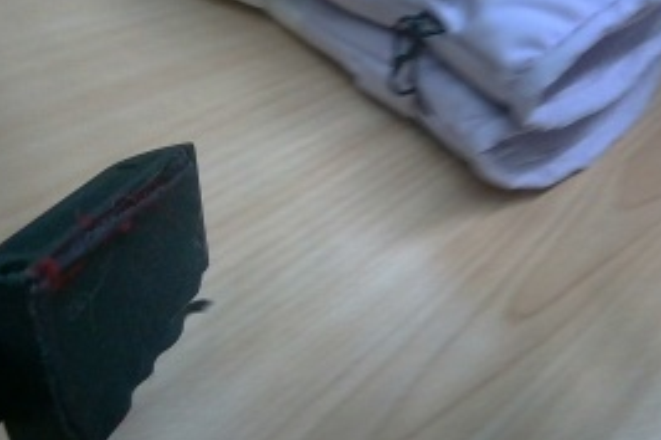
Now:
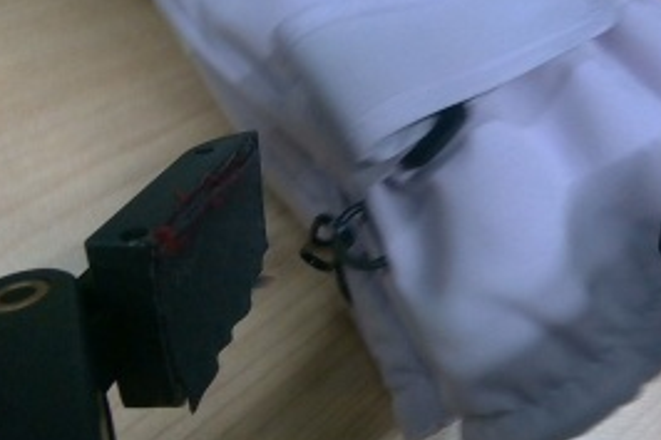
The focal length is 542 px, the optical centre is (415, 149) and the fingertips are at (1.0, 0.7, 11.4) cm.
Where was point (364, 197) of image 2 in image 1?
[426, 6]
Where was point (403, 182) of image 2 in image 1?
out of view
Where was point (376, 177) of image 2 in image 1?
out of view
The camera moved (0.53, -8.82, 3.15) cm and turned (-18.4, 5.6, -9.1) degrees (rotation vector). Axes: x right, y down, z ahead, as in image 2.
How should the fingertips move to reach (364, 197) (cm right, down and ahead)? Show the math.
In image 1: (426, 6)
Lens distortion: small
Corrected for the turn = (426, 6) rotated by (18.4, -5.6, 9.1) degrees = (412, -205)
Shift in y = -205 − 197 = -402 px
Pixels from centre = -205 − 149 = -354 px
Depth = (focal length × move down − pixels from centre × move ahead) ÷ shift = (542 × (-8.82) − (-354) × 3.15) ÷ (-402) = (-4780.44 − (-1115.1)) ÷ (-402) = -3665.34 ÷ (-402) = 9.1 cm
Right of the camera = (x − centre x) × depth ÷ focal length = (364 − 415) × 9.1 ÷ 542 = -0.9 cm
Down from the camera = (y − centre y) × depth ÷ focal length = (197 − 149) × 9.1 ÷ 542 = 0.8 cm
Offset = (right, down, depth) − fingertips = (-0.9, 0.8, 9.1) − (1.0, 0.7, 11.4) = (-1.9, 0.1, -2.3) cm
If I closed now, would that point be between the fingertips? yes
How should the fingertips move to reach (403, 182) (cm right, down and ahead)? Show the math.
In image 1: out of view, so can't triangulate
Depth ≈ 8.7 cm
Right of the camera = (x − centre x) × depth ÷ focal length = (403 − 415) × 8.7 ÷ 542 = -0.2 cm
Down from the camera = (y − centre y) × depth ÷ focal length = (182 − 149) × 8.7 ÷ 542 = 0.5 cm
Offset = (right, down, depth) − fingertips = (-0.2, 0.5, 8.7) − (1.0, 0.7, 11.4) = (-1.2, -0.2, -2.7) cm
If I closed now, would that point be between the fingertips? maybe
